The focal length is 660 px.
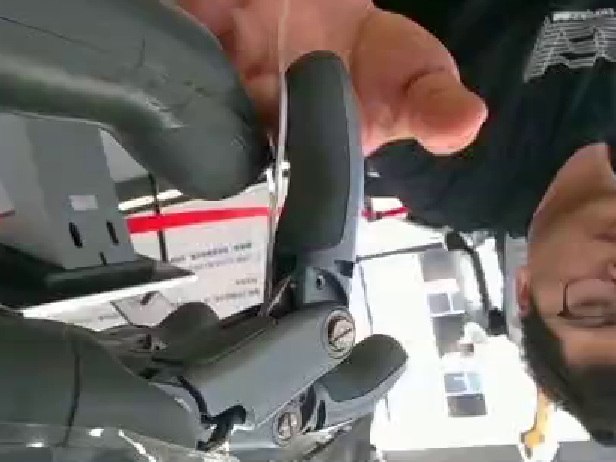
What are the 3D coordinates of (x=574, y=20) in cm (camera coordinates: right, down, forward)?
(32.7, -26.1, 81.1)

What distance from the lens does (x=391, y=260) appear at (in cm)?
625.3

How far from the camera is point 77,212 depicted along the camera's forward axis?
1.193 meters

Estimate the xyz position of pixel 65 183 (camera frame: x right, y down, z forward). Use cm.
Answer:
(-45.1, -8.9, 118.5)

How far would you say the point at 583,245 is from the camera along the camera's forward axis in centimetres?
74.4

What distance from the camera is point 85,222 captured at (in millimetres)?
1200

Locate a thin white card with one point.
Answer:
(280, 82)

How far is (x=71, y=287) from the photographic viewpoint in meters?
1.089

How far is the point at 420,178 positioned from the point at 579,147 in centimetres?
20.0

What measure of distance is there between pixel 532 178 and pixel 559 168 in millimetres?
35

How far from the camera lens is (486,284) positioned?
6.727ft

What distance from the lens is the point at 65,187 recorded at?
118.2cm

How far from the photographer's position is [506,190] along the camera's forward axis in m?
0.836

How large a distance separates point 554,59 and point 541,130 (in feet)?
0.291

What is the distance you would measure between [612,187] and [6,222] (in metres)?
0.993
